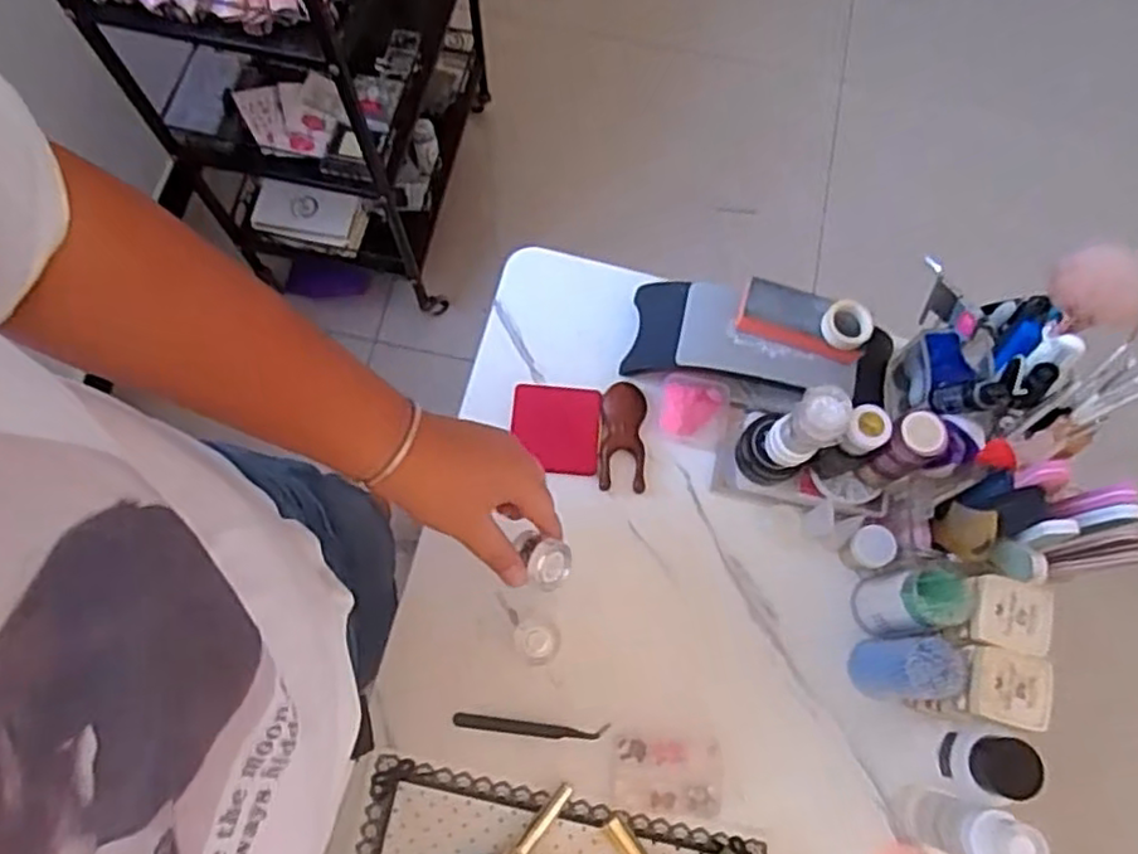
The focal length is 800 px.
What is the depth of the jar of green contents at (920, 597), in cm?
58.0
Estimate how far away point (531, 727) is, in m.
0.591
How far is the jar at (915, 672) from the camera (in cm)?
57.3
